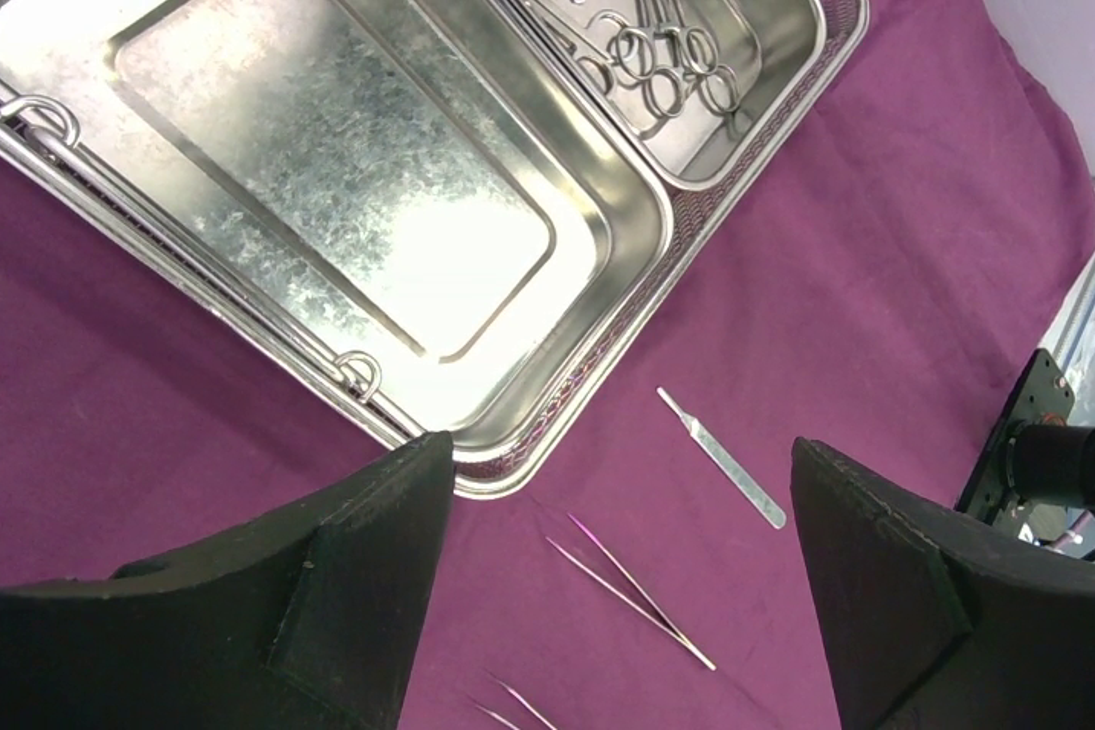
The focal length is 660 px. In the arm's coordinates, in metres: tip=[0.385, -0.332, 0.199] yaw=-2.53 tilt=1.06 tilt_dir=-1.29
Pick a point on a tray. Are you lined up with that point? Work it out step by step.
Tray: at (767, 31)
Spot straight below the gripper: (433, 440)
Offset right in the picture ~ 0.181 m
Offset up in the picture ~ 0.238 m
Picture right, in the arm's axes = (cos(yaw), sin(yaw)) = (cos(-2.53), sin(-2.53)) = (-0.819, -0.574)
Picture up, in the arm's axes = (-sin(yaw), cos(yaw)) = (0.574, -0.819)
Move = offset right * picture right + offset up * picture up = 0.181 * (-0.819, -0.574) + 0.238 * (0.574, -0.819) = (-0.012, -0.299) m
Goal = tip + move = (0.385, -0.332) + (-0.012, -0.299) = (0.373, -0.631) m
Distance to move = sqrt((-0.012)**2 + (-0.299)**2) = 0.299 m
Lined up (within 0.02 m)? 0.299 >= 0.02, so no
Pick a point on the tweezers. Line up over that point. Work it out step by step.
Tweezers: at (655, 614)
Spot straight below the gripper: (433, 440)
Offset right in the picture ~ 0.122 m
Offset up in the picture ~ -0.094 m
Picture right, in the arm's axes = (cos(yaw), sin(yaw)) = (cos(-2.53), sin(-2.53)) = (-0.819, -0.574)
Picture up, in the arm's axes = (-sin(yaw), cos(yaw)) = (0.574, -0.819)
Move = offset right * picture right + offset up * picture up = 0.122 * (-0.819, -0.574) + (-0.094) * (0.574, -0.819) = (-0.154, 0.007) m
Goal = tip + move = (0.385, -0.332) + (-0.154, 0.007) = (0.231, -0.325) m
Distance to move = sqrt((-0.154)**2 + 0.007**2) = 0.154 m
Lined up to begin with (within 0.02 m)? 0.154 >= 0.02, so no
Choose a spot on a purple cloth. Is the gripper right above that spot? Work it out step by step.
Purple cloth: at (843, 332)
Spot straight below the gripper: (433, 440)
Offset right in the picture ~ 0.268 m
Offset up in the picture ~ 0.070 m
Picture right, in the arm's axes = (cos(yaw), sin(yaw)) = (cos(-2.53), sin(-2.53)) = (-0.819, -0.574)
Picture up, in the arm's axes = (-sin(yaw), cos(yaw)) = (0.574, -0.819)
Move = offset right * picture right + offset up * picture up = 0.268 * (-0.819, -0.574) + 0.070 * (0.574, -0.819) = (-0.179, -0.211) m
Goal = tip + move = (0.385, -0.332) + (-0.179, -0.211) = (0.206, -0.543) m
Distance to move = sqrt((-0.179)**2 + (-0.211)**2) = 0.277 m
Lined up (within 0.02 m)? 0.277 >= 0.02, so no
